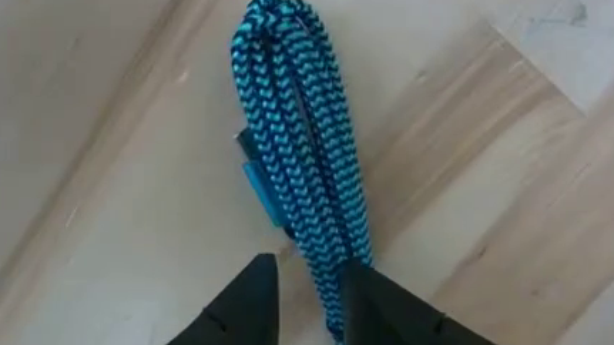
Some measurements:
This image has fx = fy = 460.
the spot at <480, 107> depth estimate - 11.9 centimetres
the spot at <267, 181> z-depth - 10.5 centimetres
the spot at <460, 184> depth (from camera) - 12.3 centimetres
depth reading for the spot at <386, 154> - 11.7 centimetres
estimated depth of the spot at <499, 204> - 12.6 centimetres
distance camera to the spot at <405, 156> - 11.8 centimetres
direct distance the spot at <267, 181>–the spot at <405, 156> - 3.7 centimetres
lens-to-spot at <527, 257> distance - 13.2 centimetres
